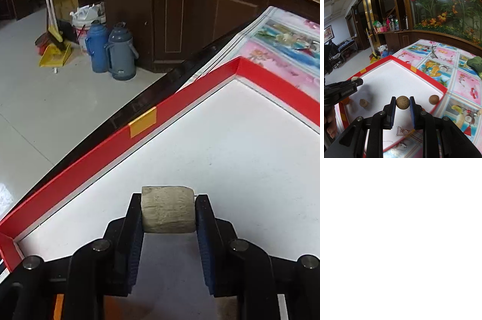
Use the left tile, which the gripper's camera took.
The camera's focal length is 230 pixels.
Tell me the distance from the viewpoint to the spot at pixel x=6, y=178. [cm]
about 100.6 cm
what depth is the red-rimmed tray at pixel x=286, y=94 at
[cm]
about 19.3 cm
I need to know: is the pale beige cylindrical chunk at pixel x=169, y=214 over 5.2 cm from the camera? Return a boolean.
true
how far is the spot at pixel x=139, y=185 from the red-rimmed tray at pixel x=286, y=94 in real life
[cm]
about 16.0 cm
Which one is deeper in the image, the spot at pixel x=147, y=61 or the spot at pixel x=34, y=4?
the spot at pixel x=34, y=4
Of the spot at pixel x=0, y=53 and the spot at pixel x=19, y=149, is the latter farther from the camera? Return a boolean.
false
